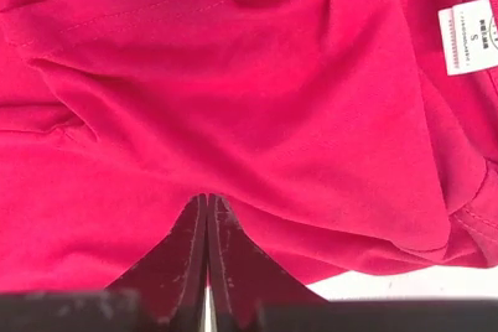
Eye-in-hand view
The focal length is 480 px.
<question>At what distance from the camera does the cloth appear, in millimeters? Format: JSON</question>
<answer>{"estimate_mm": 199}</answer>
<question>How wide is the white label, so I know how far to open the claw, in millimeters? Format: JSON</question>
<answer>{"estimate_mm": 22}</answer>
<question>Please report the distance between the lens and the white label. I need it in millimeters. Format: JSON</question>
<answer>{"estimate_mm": 200}</answer>
